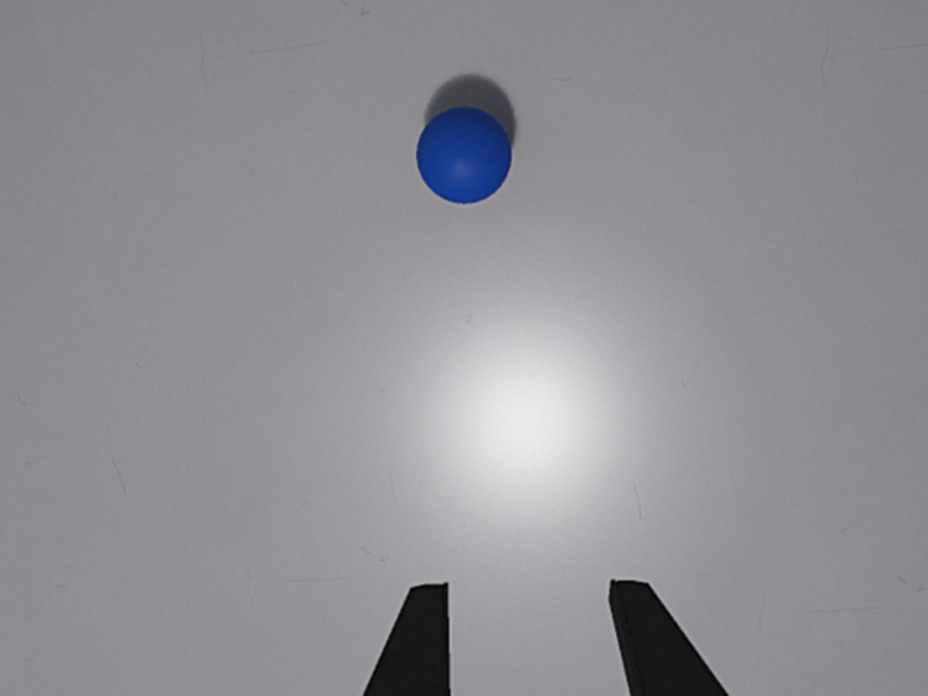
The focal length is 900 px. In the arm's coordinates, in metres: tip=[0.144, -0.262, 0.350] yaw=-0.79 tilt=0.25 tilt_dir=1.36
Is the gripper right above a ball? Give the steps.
Ball: at (464, 154)
Going straight down, the gripper lands at: (552, 249)
Offset right in the picture: about -0.037 m
Offset up in the picture: about 0.046 m
Picture right, in the arm's axes = (cos(yaw), sin(yaw)) = (cos(-0.79), sin(-0.79)) = (0.704, -0.710)
Picture up, in the arm's axes = (-sin(yaw), cos(yaw)) = (0.710, 0.704)
Move = offset right * picture right + offset up * picture up = -0.037 * (0.704, -0.710) + 0.046 * (0.710, 0.704) = (0.007, 0.059) m
Target = tip + move = (0.144, -0.262) + (0.007, 0.059) = (0.151, -0.203) m
Length of the move = sqrt(0.007^2 + 0.059^2) = 0.059 m
Lined up (within 0.02 m)? 0.059 >= 0.02, so no
